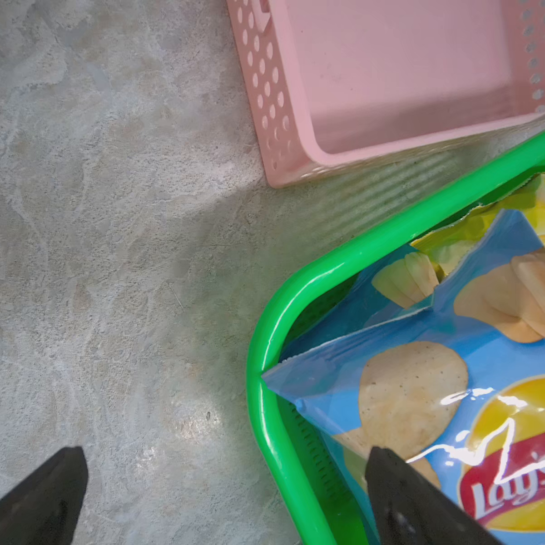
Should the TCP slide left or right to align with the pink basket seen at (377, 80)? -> right
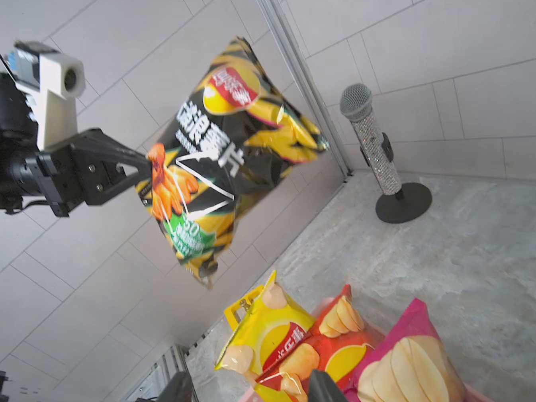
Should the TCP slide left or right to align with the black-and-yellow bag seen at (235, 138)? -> left
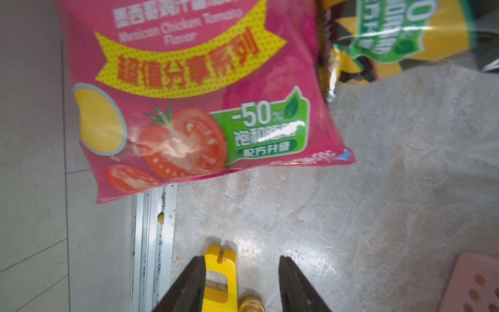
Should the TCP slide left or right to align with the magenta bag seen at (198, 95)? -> left
